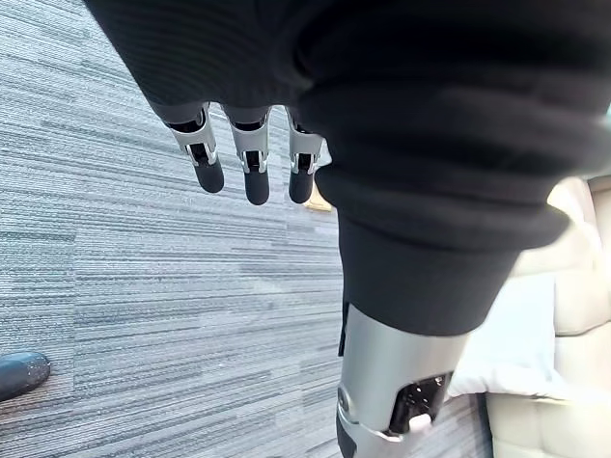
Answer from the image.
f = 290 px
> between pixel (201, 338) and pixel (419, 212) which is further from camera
pixel (201, 338)
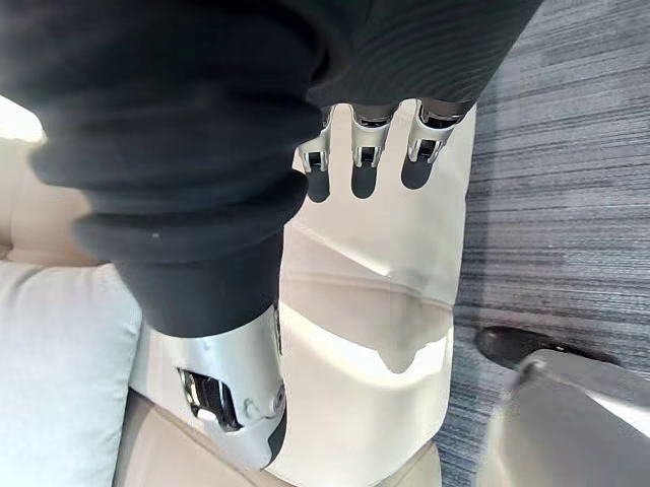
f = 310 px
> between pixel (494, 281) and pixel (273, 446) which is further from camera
pixel (494, 281)
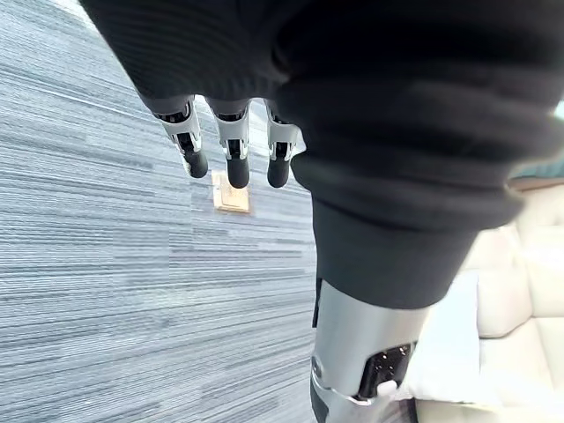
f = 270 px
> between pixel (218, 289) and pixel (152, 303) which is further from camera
pixel (218, 289)
